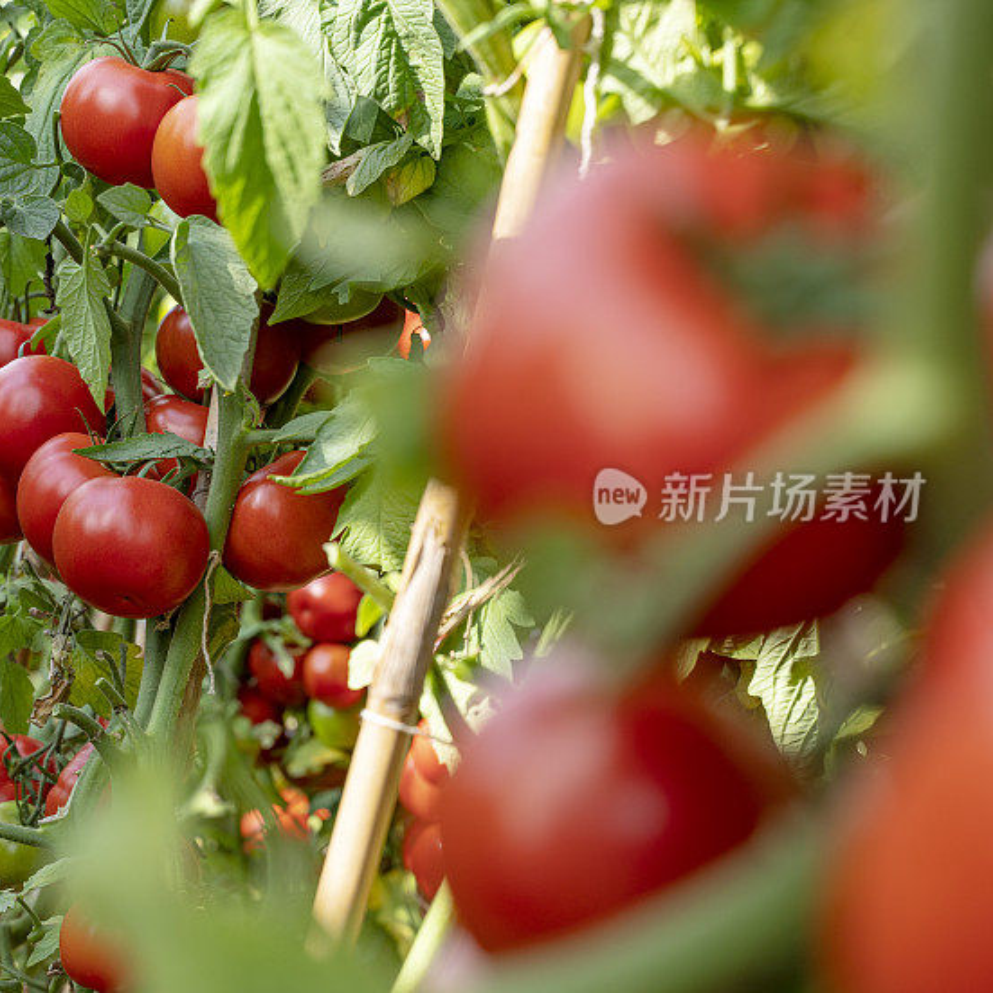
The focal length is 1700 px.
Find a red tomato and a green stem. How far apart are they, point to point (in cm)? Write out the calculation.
Red tomato: pixel (619, 332), depth ≈ 31.0 cm
Green stem: pixel (217, 536), depth ≈ 77.7 cm
Difference across the image ≈ 10.1 cm
Depth difference = 77.7 - 31.0 = 46.7 cm
Straight-line distance = sqrt(difference across the image^2 + depth difference^2) = sqrt(10.1^2 + 46.7^2) = 47.8 cm
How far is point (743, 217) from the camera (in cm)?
32.5
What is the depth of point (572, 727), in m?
0.328
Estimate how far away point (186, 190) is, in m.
0.737
